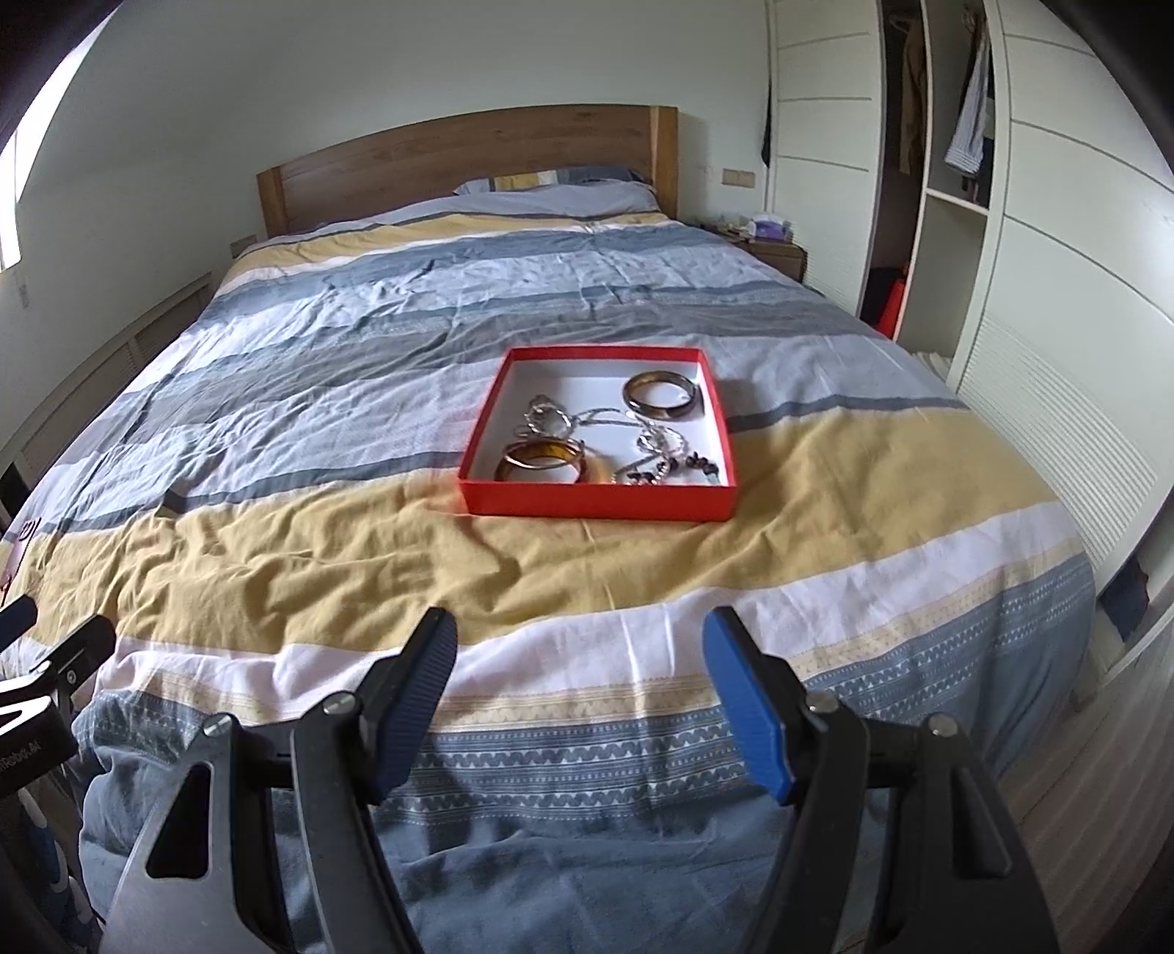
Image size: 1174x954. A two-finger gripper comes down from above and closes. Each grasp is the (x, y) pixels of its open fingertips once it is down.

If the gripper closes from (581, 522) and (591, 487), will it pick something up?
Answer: Yes

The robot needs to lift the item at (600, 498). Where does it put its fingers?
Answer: [[463, 429], [519, 426]]

